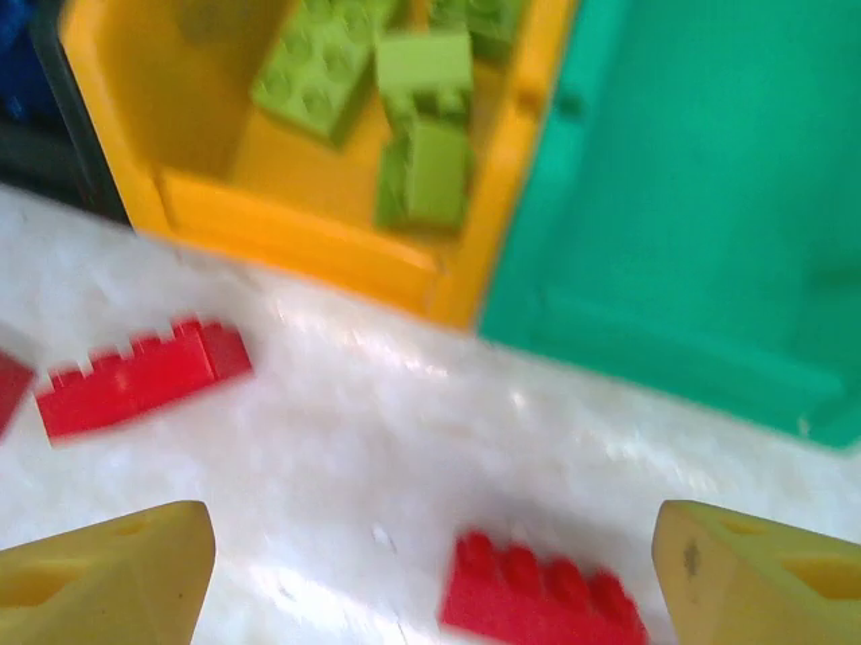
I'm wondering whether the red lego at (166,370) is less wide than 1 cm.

no

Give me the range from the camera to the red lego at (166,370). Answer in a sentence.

The camera is 17.7 cm from the red lego at (166,370).

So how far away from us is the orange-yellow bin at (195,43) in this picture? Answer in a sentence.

Its depth is about 16.5 cm.

